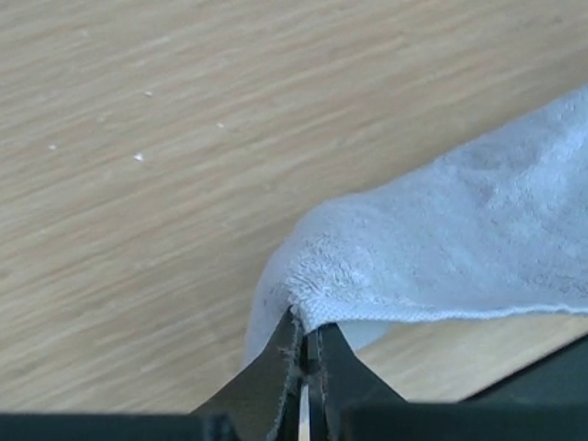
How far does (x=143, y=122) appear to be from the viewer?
17.08 inches

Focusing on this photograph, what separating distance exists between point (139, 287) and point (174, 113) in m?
0.136

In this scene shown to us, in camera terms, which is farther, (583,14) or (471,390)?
(583,14)

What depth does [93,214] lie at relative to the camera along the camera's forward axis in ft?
1.357

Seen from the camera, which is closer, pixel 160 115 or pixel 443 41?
pixel 160 115

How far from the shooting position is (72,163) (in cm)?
42.3

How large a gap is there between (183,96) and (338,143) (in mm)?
126

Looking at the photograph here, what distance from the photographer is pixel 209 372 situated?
0.389 m

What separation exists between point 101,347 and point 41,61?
0.737ft

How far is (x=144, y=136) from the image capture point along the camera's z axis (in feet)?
1.414

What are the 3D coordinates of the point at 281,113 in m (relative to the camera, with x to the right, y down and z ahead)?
(-0.009, -0.083, 0.442)

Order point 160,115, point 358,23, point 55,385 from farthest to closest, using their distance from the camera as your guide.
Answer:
point 358,23 → point 160,115 → point 55,385

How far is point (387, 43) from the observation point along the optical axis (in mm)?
463

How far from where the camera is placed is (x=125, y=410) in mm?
380

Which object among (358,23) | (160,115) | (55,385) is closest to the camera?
(55,385)

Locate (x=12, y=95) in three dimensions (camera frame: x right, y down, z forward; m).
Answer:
(-0.212, -0.094, 0.433)

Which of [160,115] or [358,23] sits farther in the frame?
[358,23]

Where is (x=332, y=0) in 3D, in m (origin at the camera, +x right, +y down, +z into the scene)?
(0.033, -0.182, 0.470)

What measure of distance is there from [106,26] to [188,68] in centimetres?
7.3

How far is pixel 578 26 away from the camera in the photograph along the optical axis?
47.9 cm

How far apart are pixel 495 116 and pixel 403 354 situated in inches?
8.23

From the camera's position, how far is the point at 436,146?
443 mm

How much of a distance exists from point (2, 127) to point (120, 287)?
0.498 feet
